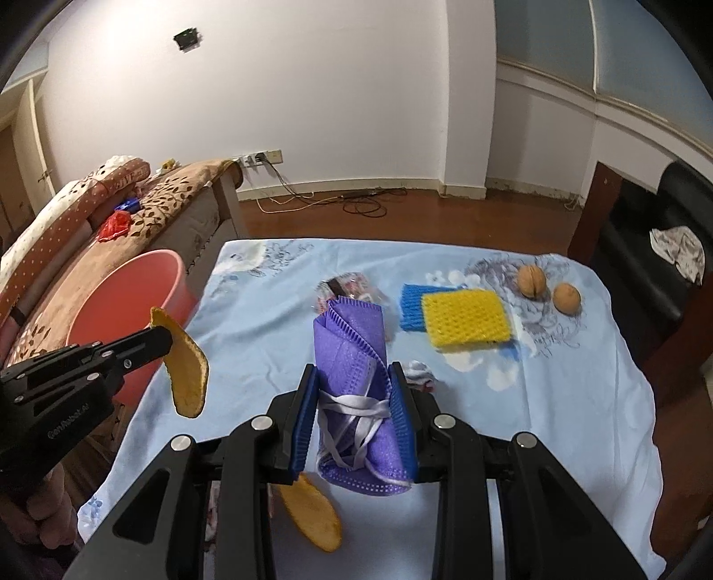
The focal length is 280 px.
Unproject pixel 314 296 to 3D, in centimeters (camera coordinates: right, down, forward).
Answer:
(-4.2, -0.7, 29.3)

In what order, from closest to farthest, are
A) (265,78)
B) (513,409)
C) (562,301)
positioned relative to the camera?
(513,409), (562,301), (265,78)

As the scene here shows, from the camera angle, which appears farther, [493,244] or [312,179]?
[312,179]

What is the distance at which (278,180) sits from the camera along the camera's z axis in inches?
64.06

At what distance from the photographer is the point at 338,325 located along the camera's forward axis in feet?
0.435

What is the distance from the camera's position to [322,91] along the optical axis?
1218 millimetres

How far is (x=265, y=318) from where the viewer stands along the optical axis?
277 mm

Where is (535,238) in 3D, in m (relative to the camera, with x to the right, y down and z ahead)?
(1.028, -0.365, 1.278)

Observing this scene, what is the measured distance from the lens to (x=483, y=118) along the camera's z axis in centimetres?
116.5

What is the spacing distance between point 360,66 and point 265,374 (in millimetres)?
1626

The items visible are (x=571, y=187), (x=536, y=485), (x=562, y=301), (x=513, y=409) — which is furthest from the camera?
(x=571, y=187)

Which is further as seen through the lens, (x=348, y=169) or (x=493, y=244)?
(x=348, y=169)

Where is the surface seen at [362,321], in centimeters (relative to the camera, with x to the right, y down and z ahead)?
(0.4, 0.9, 13.6)

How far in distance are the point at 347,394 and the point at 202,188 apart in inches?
34.27

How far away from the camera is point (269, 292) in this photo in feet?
0.999

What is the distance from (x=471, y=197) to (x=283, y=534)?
181.2cm

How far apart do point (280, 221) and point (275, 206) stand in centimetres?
21.1

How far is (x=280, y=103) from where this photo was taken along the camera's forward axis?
4.128 ft

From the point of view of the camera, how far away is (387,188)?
5.386 feet

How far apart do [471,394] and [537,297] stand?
0.158 metres

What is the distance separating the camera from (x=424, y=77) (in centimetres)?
112.1

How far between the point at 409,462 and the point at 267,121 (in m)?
1.787

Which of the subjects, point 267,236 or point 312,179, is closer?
point 267,236
